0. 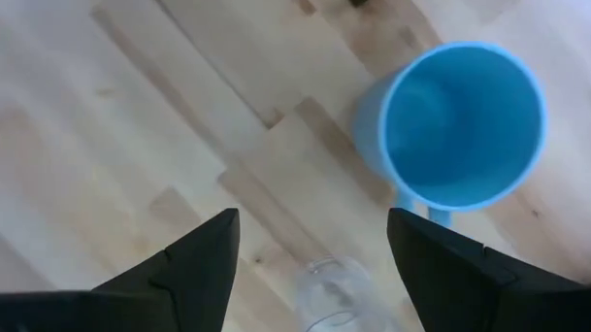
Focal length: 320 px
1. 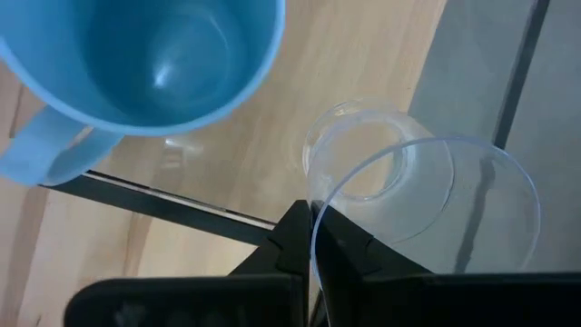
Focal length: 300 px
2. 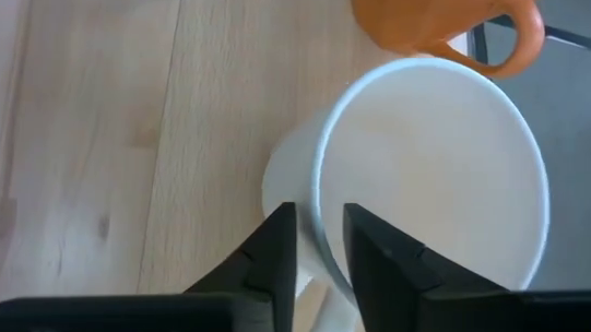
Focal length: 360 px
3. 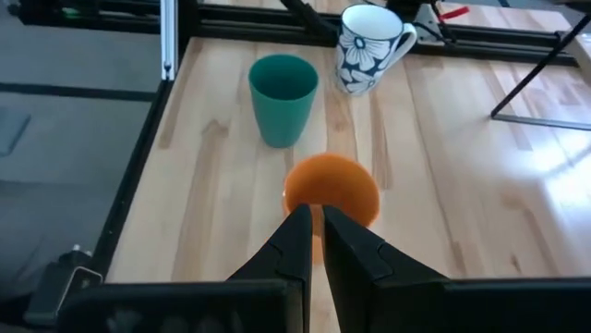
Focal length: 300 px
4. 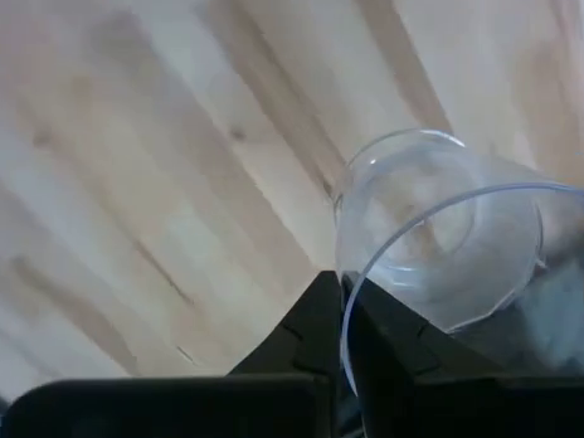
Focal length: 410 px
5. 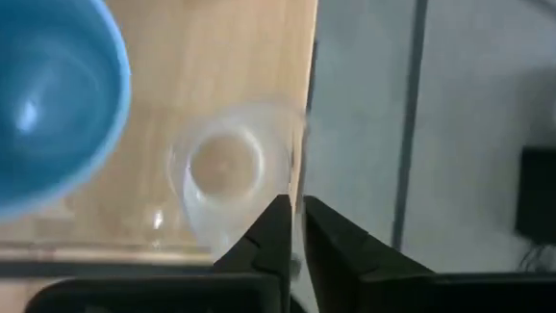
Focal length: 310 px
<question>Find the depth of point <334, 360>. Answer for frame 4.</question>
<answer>About 6.2 centimeters.</answer>
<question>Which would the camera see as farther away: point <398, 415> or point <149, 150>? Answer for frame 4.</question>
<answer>Point <149, 150>.</answer>
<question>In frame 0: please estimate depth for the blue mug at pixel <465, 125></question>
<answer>About 22.7 centimeters.</answer>
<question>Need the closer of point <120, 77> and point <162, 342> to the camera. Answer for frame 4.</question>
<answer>Point <120, 77>.</answer>
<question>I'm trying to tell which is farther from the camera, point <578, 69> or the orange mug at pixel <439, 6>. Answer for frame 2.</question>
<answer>Point <578, 69>.</answer>
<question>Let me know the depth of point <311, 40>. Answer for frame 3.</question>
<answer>About 52.3 centimeters.</answer>
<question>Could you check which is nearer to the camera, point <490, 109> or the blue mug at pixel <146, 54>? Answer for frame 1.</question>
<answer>The blue mug at pixel <146, 54>.</answer>
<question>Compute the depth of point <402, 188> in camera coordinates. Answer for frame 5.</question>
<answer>About 154.3 centimeters.</answer>
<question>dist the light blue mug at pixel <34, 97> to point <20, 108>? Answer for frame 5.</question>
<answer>About 0.8 centimeters.</answer>
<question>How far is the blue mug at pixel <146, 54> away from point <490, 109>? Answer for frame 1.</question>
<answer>About 156.8 centimeters.</answer>
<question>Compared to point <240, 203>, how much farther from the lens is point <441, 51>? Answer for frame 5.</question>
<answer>About 140.3 centimeters.</answer>
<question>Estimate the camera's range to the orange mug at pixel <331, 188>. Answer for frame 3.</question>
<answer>About 30.8 centimeters.</answer>
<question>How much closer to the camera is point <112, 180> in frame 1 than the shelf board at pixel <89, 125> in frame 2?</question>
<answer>11.7 centimeters.</answer>
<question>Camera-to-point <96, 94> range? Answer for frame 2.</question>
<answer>About 29.8 centimeters.</answer>
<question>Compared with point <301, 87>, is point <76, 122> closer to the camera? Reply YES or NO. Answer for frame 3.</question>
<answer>NO.</answer>
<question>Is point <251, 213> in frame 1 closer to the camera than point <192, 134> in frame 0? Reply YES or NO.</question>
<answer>YES.</answer>
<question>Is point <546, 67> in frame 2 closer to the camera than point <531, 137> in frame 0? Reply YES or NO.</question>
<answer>NO.</answer>
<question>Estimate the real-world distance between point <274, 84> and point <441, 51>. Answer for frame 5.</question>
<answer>About 171.2 centimeters.</answer>
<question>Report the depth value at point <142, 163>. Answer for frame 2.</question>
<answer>About 30.3 centimeters.</answer>
